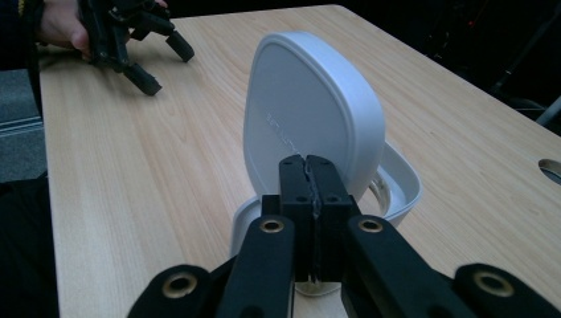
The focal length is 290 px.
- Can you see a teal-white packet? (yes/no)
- no
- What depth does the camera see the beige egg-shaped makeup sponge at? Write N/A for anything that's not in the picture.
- N/A
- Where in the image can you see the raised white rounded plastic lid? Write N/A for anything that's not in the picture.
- 311,113
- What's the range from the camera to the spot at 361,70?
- 18.6 inches
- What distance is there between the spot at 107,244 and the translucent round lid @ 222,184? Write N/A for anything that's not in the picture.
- N/A
